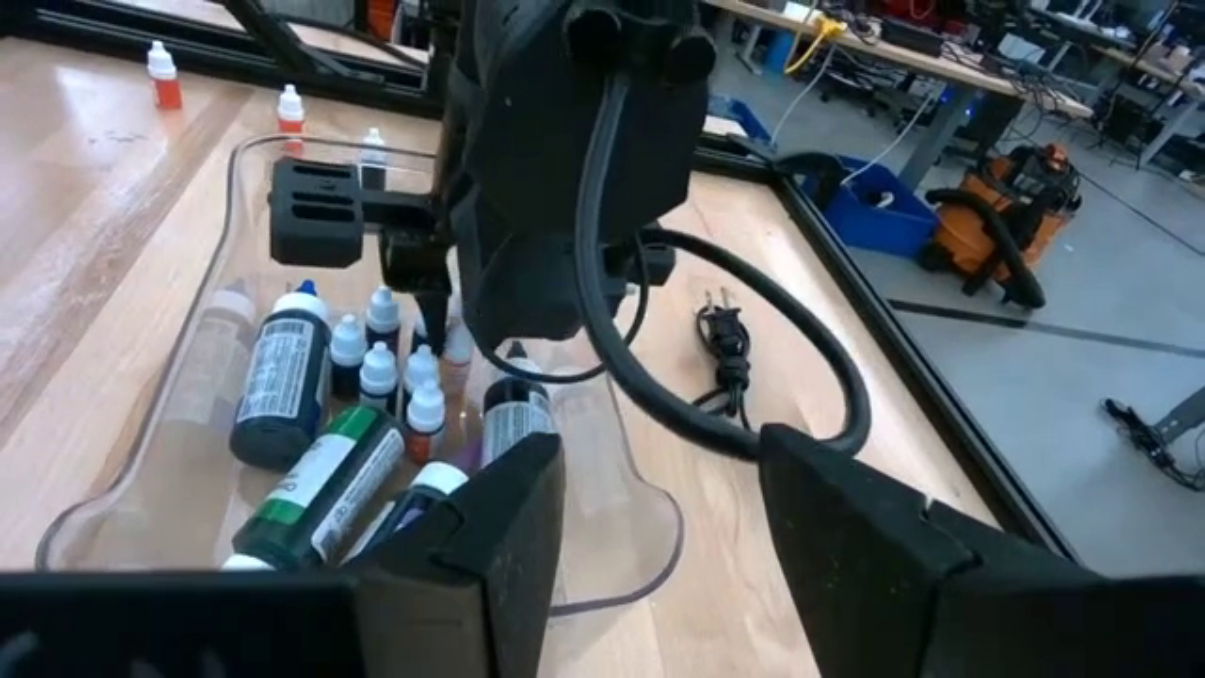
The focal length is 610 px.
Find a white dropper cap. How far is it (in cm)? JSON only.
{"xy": [379, 373], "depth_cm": 30.1}
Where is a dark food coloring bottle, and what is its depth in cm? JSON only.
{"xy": [294, 530], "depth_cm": 22.7}
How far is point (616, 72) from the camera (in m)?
0.15
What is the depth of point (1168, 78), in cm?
424.1
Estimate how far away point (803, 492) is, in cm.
8.8
